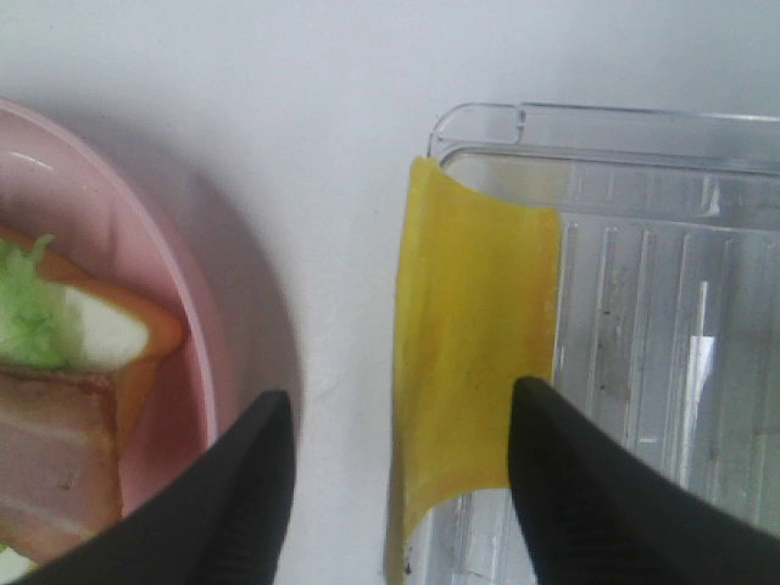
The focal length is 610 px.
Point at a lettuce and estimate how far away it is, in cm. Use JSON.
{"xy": [39, 329], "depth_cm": 17.4}
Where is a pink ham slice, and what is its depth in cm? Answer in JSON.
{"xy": [61, 496], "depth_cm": 16.3}
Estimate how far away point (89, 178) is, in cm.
19.3
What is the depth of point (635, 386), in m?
0.175
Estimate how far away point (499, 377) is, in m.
0.164
